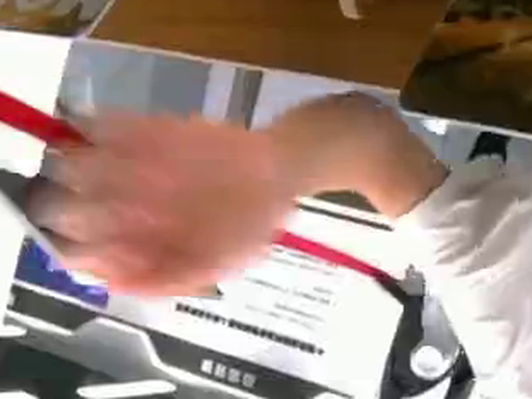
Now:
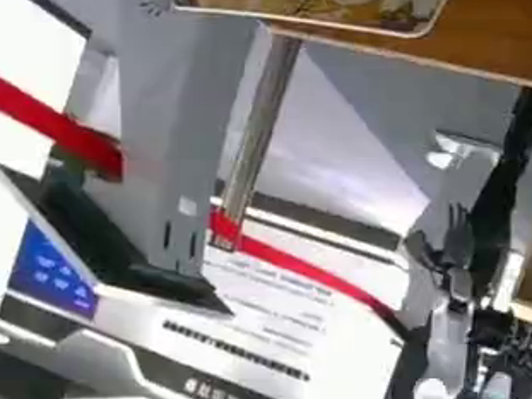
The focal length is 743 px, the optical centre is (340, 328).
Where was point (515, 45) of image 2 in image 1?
[245, 32]
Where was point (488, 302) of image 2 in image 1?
hidden
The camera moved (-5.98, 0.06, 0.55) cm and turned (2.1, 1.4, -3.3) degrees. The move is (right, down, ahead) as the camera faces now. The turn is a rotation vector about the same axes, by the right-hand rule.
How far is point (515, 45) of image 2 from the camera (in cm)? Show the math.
Same point in image 1: (245, 32)
Lens distortion: small
Without the rotation = (245, 32) rotated by (-2.1, -1.4, 3.3) degrees = (244, 57)
Parallax in x = 244 − 515 = -271 px
Pixels from centre = 244 − 340 = -96 px
Depth = (focal length × move right − pixels from centre × move ahead) ÷ parallax = (743 × (-5.98) − (-96) × 0.55) ÷ (-271) = (-4443.14 − (-52.8)) ÷ (-271) = -4390.34 ÷ (-271) = 16.2 cm
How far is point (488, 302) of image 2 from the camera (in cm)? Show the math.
Same point in image 1: hidden, so can't triangulate
Estimated depth ≈ 202.4 cm
